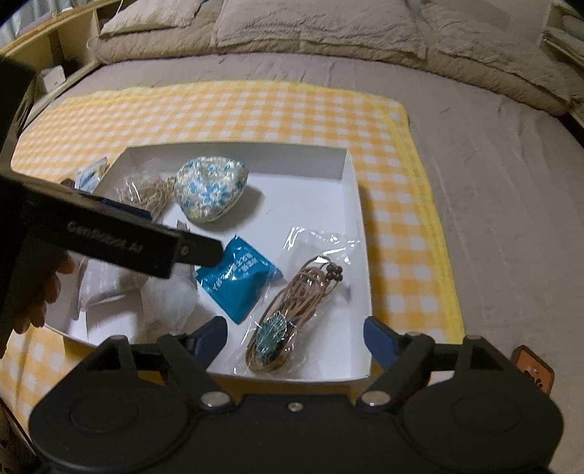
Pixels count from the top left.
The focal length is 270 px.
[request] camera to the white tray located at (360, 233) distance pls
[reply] 25.4 centimetres.
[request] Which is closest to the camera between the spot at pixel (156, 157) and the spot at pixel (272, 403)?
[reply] The spot at pixel (272, 403).
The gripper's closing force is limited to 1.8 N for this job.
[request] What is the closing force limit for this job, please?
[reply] 1.8 N
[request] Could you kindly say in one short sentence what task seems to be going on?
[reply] It looks like wrapped items are being picked from or placed into a white box.
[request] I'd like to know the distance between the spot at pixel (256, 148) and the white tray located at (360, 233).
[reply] 18.0 centimetres.
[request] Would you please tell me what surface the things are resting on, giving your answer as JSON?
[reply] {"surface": "padded grey-beige seat, like a couch", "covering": "yellow and white checked cloth"}
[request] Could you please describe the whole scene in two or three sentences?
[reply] A white open box holding several items in clear plastic wrapping and a blue packet sits on a yellow and white checked cloth, over a grey-beige couch-like seat. A black gripper with two rounded fingers is at the bottom of the view, and a hand beside a black cylindrical object is at the left. A small brown object lies on the seat at the right.
